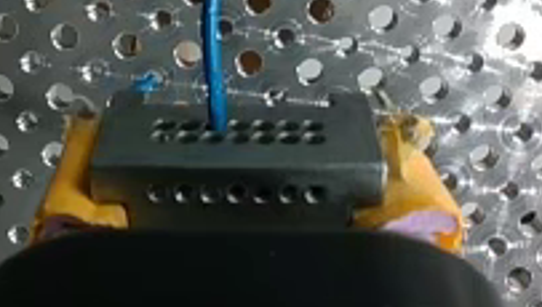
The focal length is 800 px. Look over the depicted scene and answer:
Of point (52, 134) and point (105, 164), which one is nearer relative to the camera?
point (105, 164)

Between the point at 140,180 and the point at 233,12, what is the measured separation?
0.145m

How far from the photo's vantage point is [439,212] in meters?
0.121

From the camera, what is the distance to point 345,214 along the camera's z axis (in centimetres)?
12.3

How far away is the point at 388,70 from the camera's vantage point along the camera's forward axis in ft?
0.866

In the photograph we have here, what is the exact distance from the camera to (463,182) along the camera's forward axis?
0.913 ft

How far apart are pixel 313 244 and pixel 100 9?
192mm

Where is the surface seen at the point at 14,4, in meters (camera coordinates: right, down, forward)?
(-0.084, -0.049, 0.258)

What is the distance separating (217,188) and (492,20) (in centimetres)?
16.5

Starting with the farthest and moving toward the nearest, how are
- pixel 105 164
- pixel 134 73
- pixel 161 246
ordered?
pixel 134 73 > pixel 105 164 > pixel 161 246

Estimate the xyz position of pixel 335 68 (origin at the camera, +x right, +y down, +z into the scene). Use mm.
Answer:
(21, -28, 263)

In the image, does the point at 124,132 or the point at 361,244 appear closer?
the point at 361,244

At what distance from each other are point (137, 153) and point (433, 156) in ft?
0.565

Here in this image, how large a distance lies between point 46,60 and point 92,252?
0.190 metres

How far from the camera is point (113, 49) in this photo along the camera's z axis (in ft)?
0.858

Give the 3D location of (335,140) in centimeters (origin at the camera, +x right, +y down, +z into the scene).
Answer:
(1.0, -0.2, 12.5)

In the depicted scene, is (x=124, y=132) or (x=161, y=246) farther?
(x=124, y=132)

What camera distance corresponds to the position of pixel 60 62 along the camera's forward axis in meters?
0.263

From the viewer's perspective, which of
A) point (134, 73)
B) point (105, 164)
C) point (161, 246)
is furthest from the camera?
point (134, 73)

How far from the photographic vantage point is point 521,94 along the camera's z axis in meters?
0.270

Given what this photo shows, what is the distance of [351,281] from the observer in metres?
0.085

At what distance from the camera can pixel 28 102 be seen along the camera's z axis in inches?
10.47

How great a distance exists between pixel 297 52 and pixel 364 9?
0.083 ft
